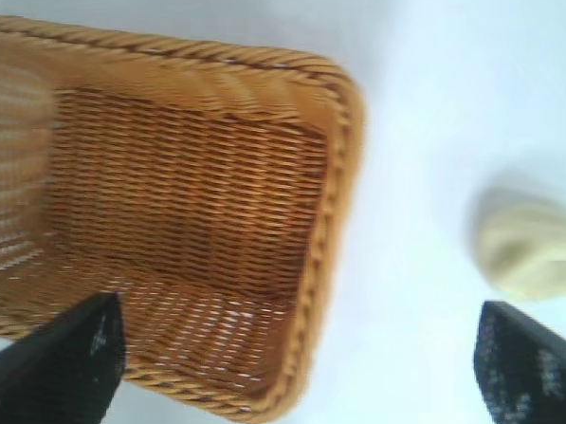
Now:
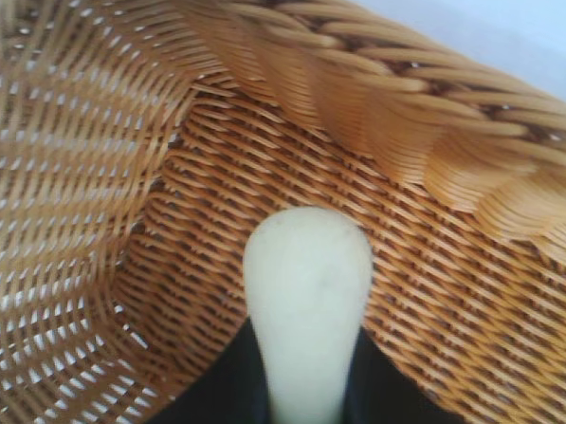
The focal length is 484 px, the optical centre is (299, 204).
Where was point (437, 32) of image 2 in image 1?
[152, 21]
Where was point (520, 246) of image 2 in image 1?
[223, 119]
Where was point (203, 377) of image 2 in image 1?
on the gripper
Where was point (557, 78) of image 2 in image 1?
[215, 24]
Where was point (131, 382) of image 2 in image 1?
[56, 266]
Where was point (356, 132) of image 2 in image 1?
[108, 84]
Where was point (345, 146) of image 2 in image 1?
[123, 97]
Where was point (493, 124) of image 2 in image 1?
[99, 51]
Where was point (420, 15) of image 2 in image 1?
[141, 16]
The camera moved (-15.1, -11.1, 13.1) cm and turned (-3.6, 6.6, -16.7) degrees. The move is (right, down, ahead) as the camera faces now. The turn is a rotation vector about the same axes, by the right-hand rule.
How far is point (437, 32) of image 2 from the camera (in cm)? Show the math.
Same point in image 1: (152, 21)
Lens distortion: small
Without the rotation = (152, 21) rotated by (3.6, -6.6, 16.7) degrees = (153, -68)
Parallax in x = 153 - 437 = -284 px
Pixels from centre = 153 - 299 = -146 px
Depth = (focal length · move right - pixels from centre · move ahead) / parallax = (484 · (-15.1) - (-146) · 13.1) / (-284) = (-7308.4 - (-1912.6)) / (-284) = -5395.8 / (-284) = 19.0 cm
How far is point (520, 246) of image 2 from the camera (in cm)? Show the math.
Same point in image 1: (223, 119)
Lens distortion: small
Without the rotation = (223, 119) rotated by (3.6, -6.6, 16.7) degrees = (197, 58)
Parallax in x = 197 - 520 = -323 px
Pixels from centre = 197 - 299 = -102 px
Depth = (focal length · move right - pixels from centre · move ahead) / parallax = (484 · (-15.1) - (-102) · 13.1) / (-323) = (-7308.4 - (-1336.2)) / (-323) = -5972.2 / (-323) = 18.5 cm
